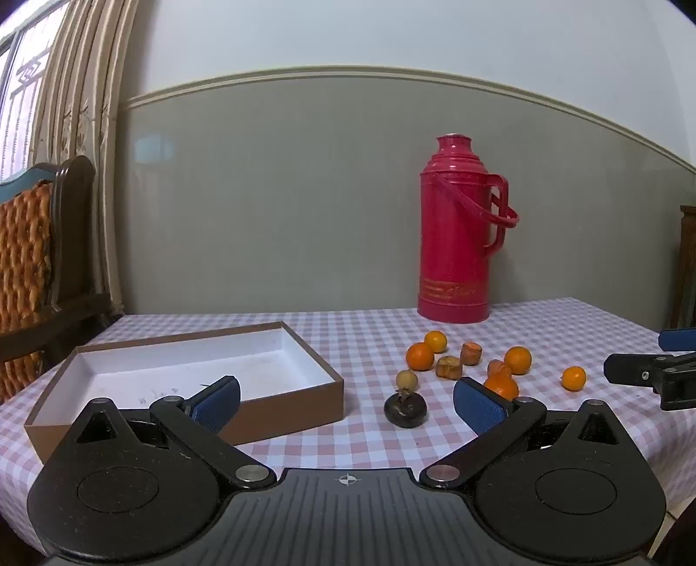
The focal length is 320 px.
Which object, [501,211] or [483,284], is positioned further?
[483,284]

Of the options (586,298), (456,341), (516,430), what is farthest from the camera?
(586,298)

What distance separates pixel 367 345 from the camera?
1.693 feet

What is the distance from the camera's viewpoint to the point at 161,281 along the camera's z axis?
701mm

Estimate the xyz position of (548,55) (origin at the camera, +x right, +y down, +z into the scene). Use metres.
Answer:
(0.605, -0.738, 0.625)

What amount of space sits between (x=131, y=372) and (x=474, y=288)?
605 millimetres

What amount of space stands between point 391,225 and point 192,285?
1.584 ft

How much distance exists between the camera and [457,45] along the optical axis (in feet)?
2.043

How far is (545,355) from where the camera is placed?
1.446 feet

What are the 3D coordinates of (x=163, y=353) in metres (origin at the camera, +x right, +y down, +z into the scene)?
(-0.264, 0.076, 0.407)

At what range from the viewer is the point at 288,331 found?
459 mm

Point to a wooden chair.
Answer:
(39, 261)

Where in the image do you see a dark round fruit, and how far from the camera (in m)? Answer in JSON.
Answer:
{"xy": [406, 408], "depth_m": 0.297}

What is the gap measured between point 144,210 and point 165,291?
8.19 inches

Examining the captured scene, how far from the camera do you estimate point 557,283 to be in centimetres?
76.4

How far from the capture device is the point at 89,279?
602 mm

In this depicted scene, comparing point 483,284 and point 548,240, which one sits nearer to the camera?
point 483,284

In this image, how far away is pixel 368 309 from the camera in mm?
749

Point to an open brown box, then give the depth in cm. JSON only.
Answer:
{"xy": [287, 414], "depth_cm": 28.6}

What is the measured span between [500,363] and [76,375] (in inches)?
22.22
